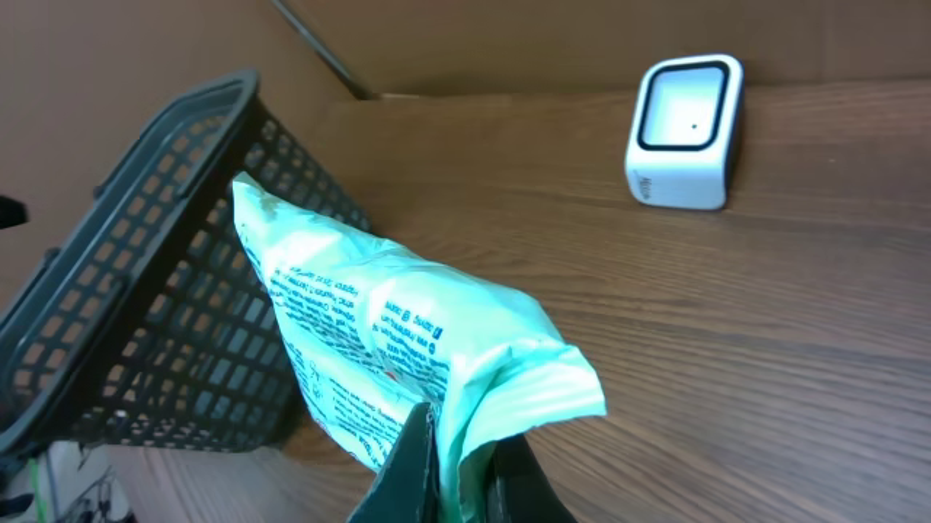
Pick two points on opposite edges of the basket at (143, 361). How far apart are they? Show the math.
Real size ≈ 33.6 cm
Edges: (79, 226), (295, 389)
Size in pixels = √((295 - 79)² + (389 - 226)²) = 271 px
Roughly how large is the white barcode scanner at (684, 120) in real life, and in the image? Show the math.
Real size ≈ 13.8 cm
Edges: (675, 206), (692, 57)
Size in pixels = √((692 - 675)² + (206 - 57)²) = 150 px
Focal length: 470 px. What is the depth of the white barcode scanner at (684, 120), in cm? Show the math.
Distance from the camera = focal length × real size / size in pixels = 470 × 13.8 / 150 = 43.2 cm
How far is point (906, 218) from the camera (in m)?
0.366
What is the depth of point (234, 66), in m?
0.939
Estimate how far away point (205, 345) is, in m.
0.482
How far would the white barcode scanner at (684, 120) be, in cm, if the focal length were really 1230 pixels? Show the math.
Distance from the camera = focal length × real size / size in pixels = 1230 × 13.8 / 150 = 113.2 cm
